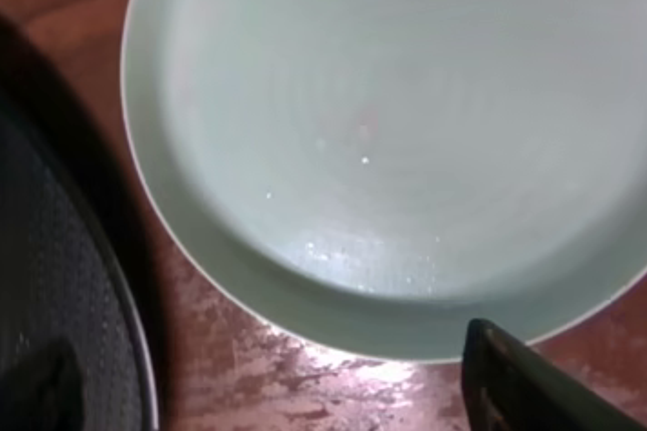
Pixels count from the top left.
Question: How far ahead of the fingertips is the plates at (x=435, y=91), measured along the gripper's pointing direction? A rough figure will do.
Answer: ~124 mm

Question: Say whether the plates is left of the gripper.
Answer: no

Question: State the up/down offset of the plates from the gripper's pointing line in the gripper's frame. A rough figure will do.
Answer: up by 8 mm

